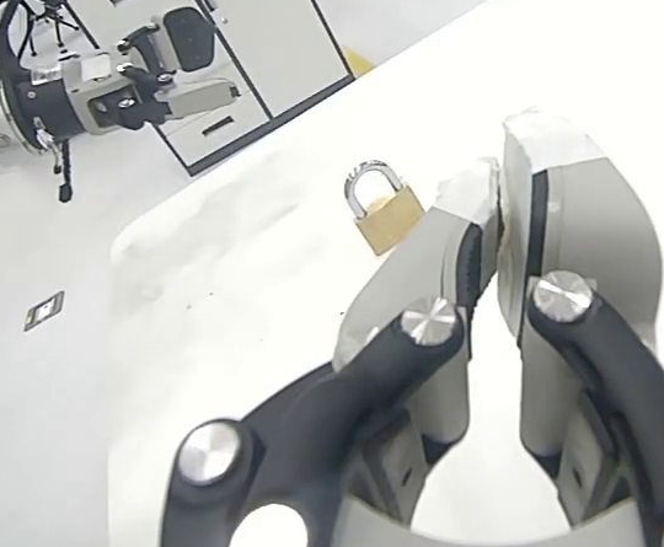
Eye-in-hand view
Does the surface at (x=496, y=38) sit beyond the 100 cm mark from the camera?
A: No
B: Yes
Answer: A: No
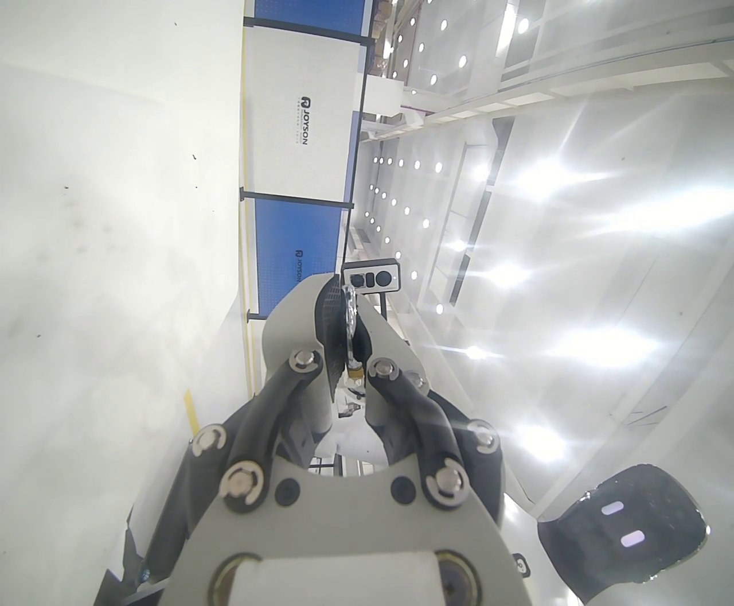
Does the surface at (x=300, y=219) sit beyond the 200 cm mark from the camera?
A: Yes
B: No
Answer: A: Yes
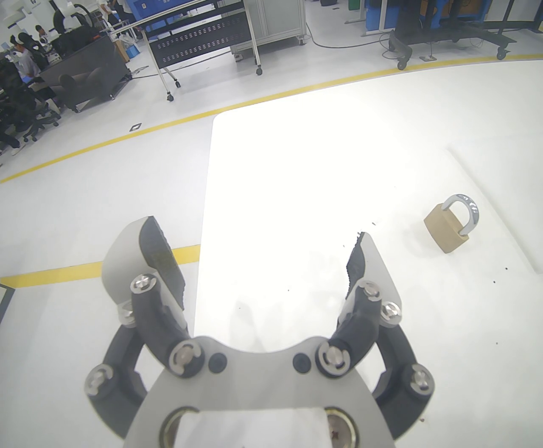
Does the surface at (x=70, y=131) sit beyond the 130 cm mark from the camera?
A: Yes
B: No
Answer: A: Yes
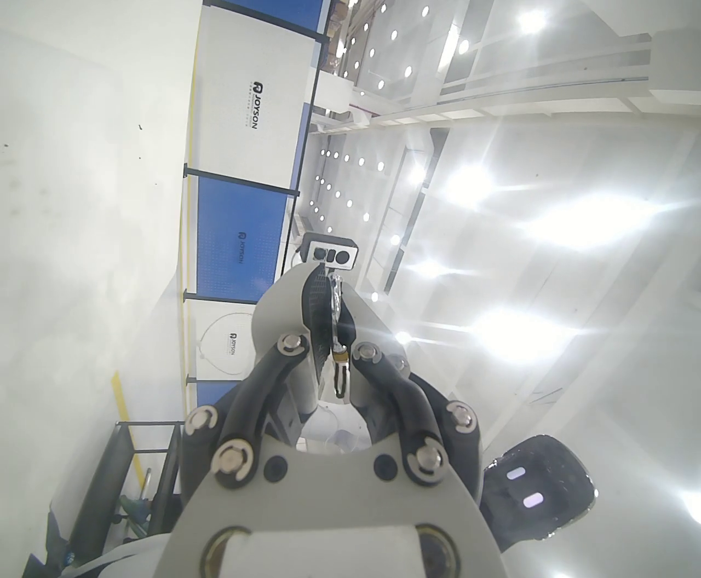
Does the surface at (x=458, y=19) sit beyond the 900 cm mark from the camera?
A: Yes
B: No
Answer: B: No
